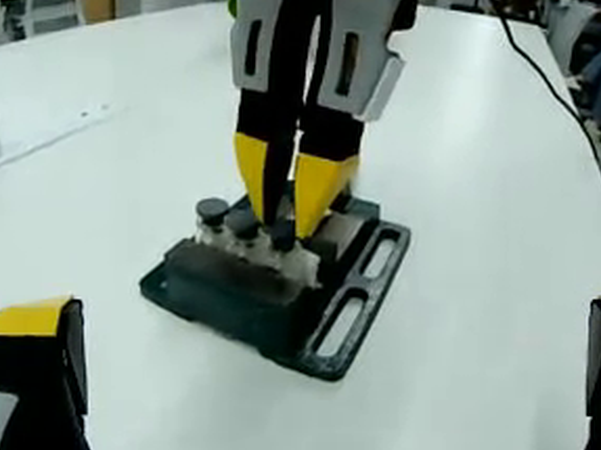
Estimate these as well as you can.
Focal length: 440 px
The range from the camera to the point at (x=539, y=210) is 15.6 in.
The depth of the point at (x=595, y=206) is 15.7 in.
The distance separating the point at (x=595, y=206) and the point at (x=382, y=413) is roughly 13.5 in.
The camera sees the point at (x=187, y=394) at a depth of 8.8 in.
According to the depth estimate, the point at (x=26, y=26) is 97.5 in from the camera.
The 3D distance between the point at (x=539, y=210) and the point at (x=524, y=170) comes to 3.6 in.
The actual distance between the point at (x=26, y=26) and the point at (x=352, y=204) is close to 126.5 in.
